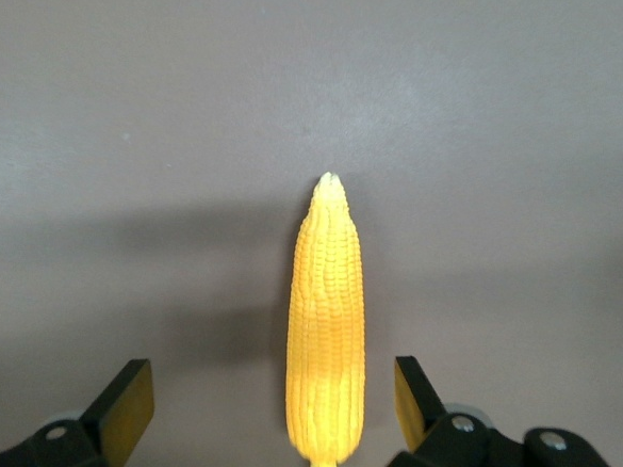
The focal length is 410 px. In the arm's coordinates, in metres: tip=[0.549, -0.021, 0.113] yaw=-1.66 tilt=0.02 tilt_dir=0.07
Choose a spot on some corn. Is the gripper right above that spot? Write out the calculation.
Corn: pixel (326, 328)
Spot straight below the gripper: (284, 284)
Gap right in the image ≈ 0.024 m
Gap up in the image ≈ -0.013 m
Image right, in the arm's axes = (cos(yaw), sin(yaw)) = (cos(-1.66), sin(-1.66)) = (-0.089, -0.996)
Image up, in the arm's axes = (-sin(yaw), cos(yaw)) = (0.996, -0.089)
Move = gap right * image right + gap up * image up = 0.024 * (-0.089, -0.996) + (-0.013) * (0.996, -0.089) = (-0.015, -0.023) m
New position = tip + move = (0.549, -0.021) + (-0.015, -0.023) = (0.534, -0.044) m
Length of the move = sqrt((-0.015)^2 + (-0.023)^2) = 0.027 m
Lined up (within 0.02 m)? 0.027 >= 0.02, so no
